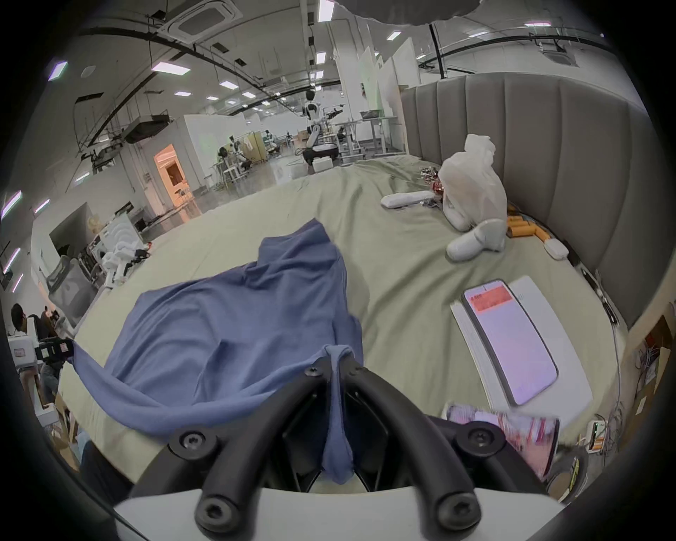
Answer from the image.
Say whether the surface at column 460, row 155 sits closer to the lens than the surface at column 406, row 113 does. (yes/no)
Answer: Yes
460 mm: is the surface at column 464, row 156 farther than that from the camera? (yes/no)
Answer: No
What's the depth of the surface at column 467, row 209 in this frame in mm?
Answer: About 324 mm
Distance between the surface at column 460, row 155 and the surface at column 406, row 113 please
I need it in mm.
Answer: About 668 mm
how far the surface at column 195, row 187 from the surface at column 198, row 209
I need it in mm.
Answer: About 2740 mm
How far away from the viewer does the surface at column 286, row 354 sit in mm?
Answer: About 220 mm
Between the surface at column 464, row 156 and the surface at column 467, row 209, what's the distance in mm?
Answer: About 103 mm
